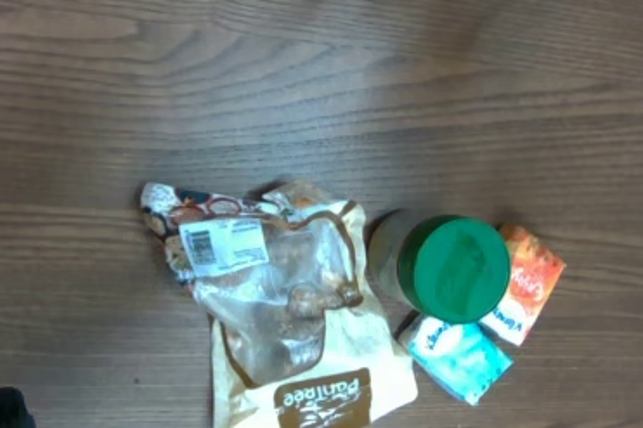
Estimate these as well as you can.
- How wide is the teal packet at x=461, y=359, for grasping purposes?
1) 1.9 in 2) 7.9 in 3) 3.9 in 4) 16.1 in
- 1) 1.9 in
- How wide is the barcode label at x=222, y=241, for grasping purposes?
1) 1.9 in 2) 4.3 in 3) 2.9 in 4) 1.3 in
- 1) 1.9 in
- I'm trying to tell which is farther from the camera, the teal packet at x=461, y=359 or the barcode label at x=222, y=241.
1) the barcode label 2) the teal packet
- 2) the teal packet
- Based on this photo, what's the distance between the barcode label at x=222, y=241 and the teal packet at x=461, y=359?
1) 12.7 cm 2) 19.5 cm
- 2) 19.5 cm
